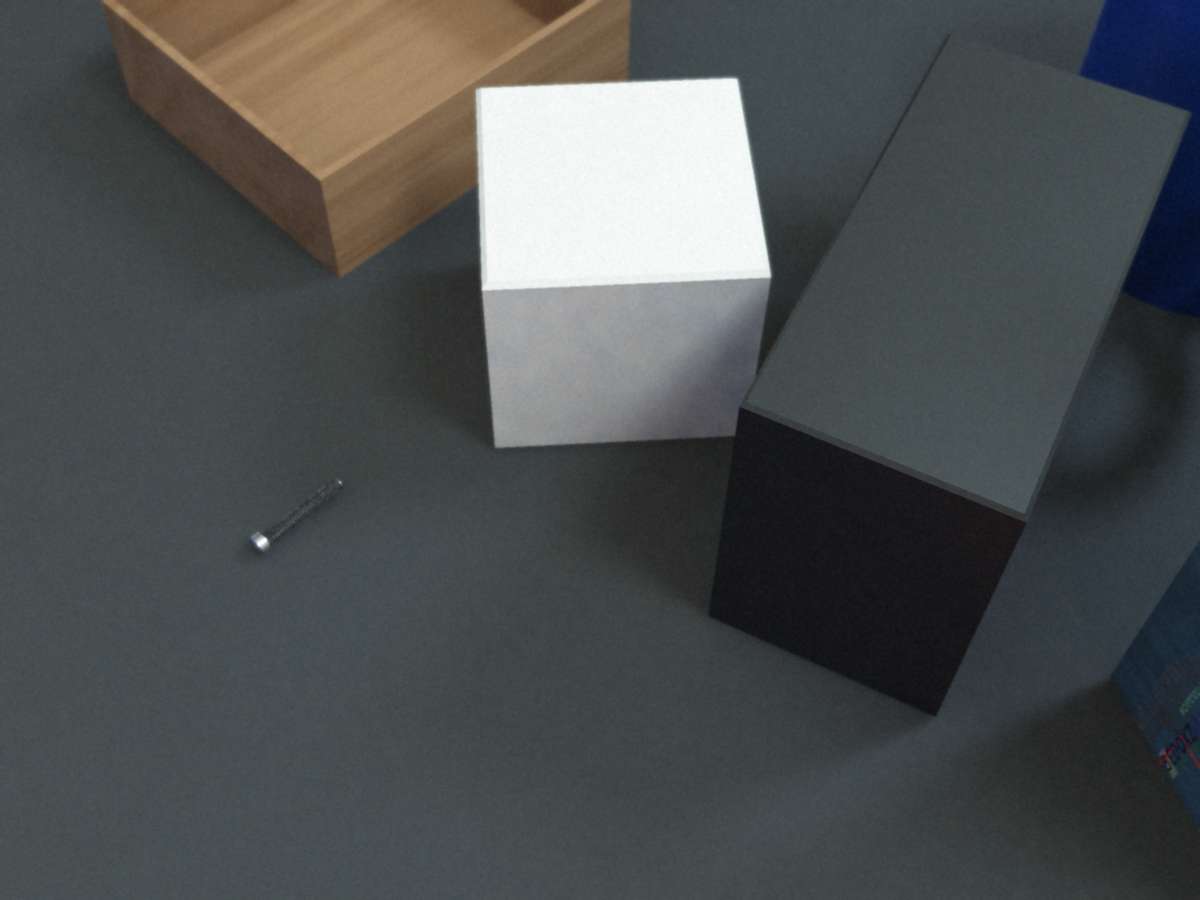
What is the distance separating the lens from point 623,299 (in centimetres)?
28.0

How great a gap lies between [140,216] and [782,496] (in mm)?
184

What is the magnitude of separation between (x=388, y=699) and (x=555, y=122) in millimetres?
117

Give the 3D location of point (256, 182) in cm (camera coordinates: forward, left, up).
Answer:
(34.8, 7.9, 6.2)

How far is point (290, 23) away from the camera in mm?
389

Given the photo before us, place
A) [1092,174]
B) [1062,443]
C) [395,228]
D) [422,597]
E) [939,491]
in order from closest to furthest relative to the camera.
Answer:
[939,491], [1092,174], [422,597], [1062,443], [395,228]

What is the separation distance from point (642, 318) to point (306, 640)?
0.090 m

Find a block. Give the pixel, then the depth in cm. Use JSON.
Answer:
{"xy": [618, 260], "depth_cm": 27.8}

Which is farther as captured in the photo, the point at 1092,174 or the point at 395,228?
the point at 395,228

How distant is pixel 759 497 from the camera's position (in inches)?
10.05

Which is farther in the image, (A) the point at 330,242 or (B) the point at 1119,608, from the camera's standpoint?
(A) the point at 330,242

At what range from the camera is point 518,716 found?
284mm

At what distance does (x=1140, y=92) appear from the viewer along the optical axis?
310 millimetres

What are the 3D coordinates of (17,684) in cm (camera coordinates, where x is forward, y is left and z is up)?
(28.7, 11.1, -4.5)

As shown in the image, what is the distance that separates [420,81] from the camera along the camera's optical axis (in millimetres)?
378

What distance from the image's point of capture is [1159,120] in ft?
0.900

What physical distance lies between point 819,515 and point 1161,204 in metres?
0.126

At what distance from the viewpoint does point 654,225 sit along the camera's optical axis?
0.930 ft
